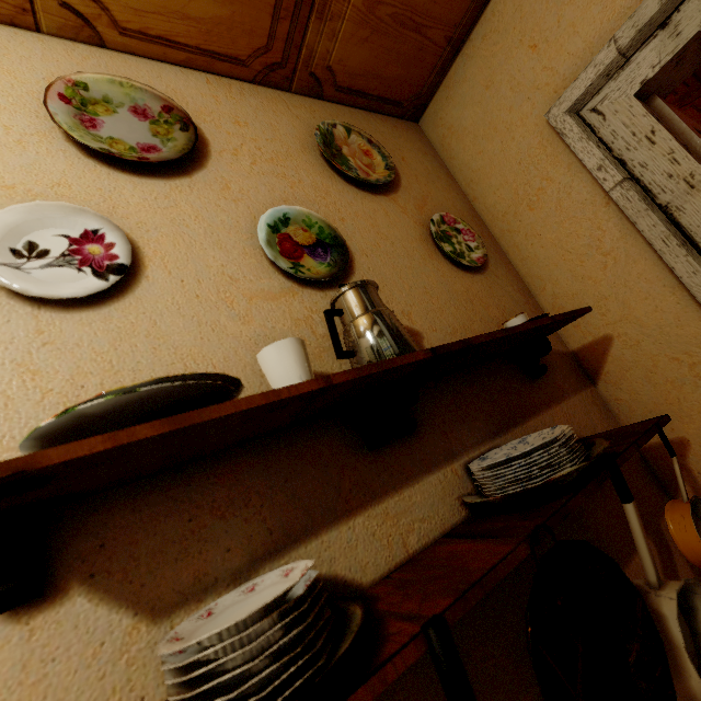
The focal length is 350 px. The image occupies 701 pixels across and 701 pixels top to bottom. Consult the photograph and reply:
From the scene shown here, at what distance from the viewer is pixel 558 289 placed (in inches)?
60.1

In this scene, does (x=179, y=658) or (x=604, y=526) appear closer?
(x=179, y=658)

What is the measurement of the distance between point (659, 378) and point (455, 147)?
140 cm

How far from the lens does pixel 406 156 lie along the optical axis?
173cm

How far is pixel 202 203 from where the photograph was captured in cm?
104

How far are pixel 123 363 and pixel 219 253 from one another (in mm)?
397

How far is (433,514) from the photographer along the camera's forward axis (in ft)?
2.91

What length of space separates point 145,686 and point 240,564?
20 centimetres

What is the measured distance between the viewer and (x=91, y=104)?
101 centimetres

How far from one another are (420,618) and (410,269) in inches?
41.9

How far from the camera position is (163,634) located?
0.58 metres

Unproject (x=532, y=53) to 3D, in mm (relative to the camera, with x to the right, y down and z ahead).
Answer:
(747, -1218, 1436)

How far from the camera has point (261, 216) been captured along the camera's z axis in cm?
106

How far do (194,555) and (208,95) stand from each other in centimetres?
148

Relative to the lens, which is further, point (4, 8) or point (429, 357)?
point (4, 8)

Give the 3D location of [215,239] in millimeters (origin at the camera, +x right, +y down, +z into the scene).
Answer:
(-384, -316, 996)

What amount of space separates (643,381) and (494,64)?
150 cm

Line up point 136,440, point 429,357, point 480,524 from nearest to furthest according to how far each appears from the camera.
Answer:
point 136,440
point 429,357
point 480,524

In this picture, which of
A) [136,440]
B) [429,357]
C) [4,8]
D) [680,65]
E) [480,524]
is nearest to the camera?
[136,440]

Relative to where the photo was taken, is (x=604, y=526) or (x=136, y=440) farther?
(x=604, y=526)

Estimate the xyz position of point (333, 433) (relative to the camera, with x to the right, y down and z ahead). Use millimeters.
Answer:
(-42, 206, 875)

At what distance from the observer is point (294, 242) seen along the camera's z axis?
3.63 feet

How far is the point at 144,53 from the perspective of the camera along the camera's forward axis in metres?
1.22
